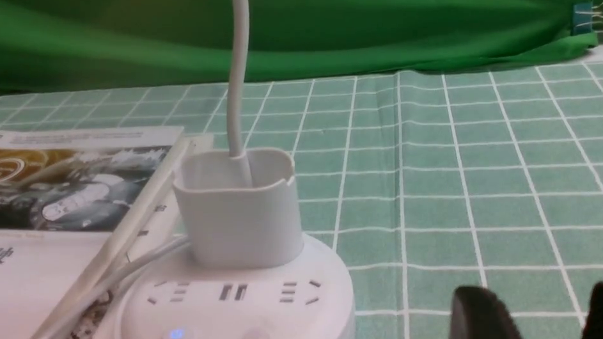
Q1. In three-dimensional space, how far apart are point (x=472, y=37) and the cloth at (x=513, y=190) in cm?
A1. About 28.7 cm, straight-line.

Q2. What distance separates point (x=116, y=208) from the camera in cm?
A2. About 41.1 cm.

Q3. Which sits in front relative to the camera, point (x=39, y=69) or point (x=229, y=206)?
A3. Point (x=229, y=206) is nearer.

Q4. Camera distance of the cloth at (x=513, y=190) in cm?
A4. I'd say 43.8 cm.

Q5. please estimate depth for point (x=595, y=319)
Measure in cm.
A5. It's roughly 10.4 cm from the lens.

